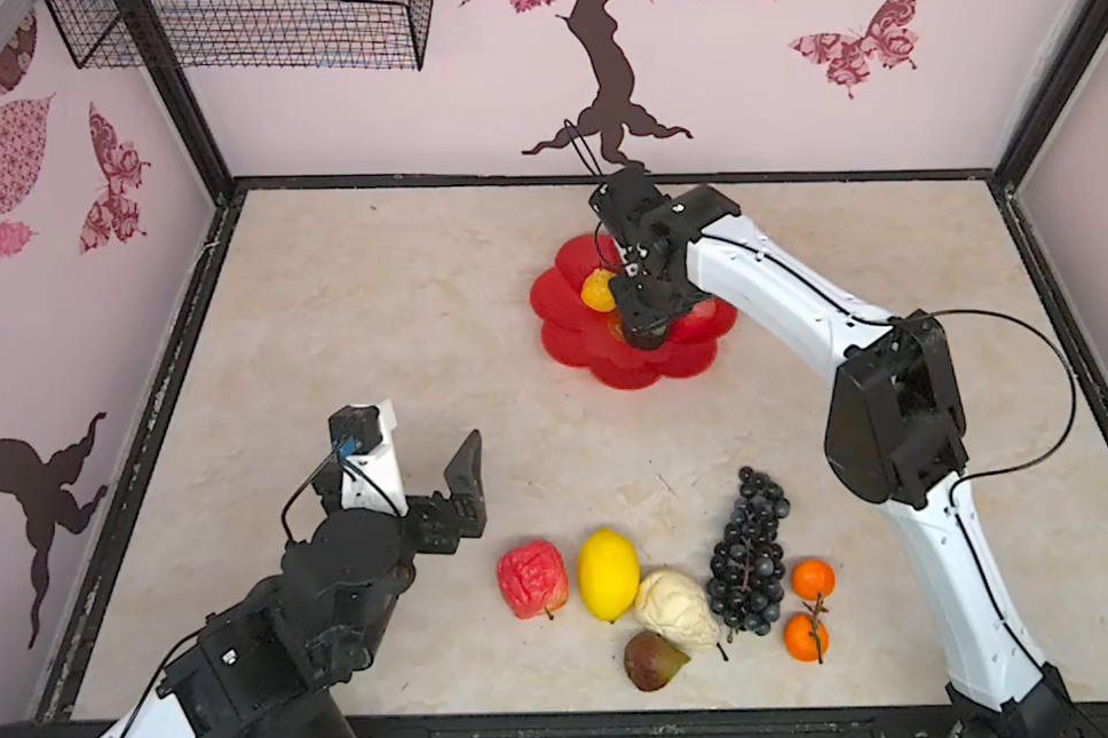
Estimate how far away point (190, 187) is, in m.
1.215
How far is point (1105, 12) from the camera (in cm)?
103.3
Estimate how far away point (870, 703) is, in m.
0.794
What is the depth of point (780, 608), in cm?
83.4
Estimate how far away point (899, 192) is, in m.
1.217
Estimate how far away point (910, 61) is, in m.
1.161
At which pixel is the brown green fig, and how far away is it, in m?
(651, 660), 0.773 m
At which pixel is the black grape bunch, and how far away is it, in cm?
(745, 570), 84.1 cm
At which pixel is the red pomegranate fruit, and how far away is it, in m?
(535, 578), 0.807 m
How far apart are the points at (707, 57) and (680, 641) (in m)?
0.735
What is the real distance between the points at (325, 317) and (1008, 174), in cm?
101.7
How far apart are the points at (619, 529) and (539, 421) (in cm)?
15.8
